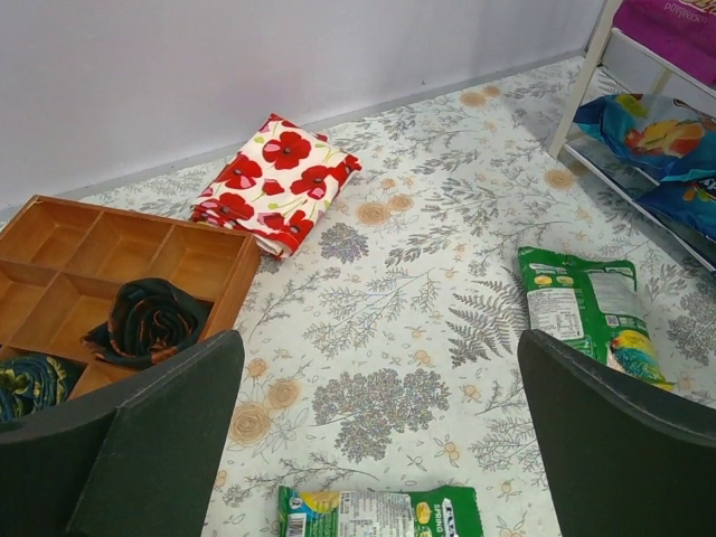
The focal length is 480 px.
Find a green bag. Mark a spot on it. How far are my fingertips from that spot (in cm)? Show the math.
Where the fingertips would meet: pixel (383, 334), depth ~ 14.9 cm
Green bag: pixel (435, 514), depth ~ 38.5 cm
Ahead = object depth - fingertip depth = 38.5 - 14.9 = 23.6 cm
Right of the fingertips ~ 3.9 cm
Down from the fingertips ~ 17.5 cm
Distance = sqrt(ahead**2 + right**2 + down**2) = sqrt(23.6**2 + 3.9**2 + 17.5**2) = 29.6 cm
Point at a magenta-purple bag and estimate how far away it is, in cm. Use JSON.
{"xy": [713, 36], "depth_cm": 44.7}
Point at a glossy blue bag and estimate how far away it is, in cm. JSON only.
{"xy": [676, 142], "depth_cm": 54.6}
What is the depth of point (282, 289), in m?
0.532
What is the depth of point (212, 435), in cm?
12.1
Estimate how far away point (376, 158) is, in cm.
66.5
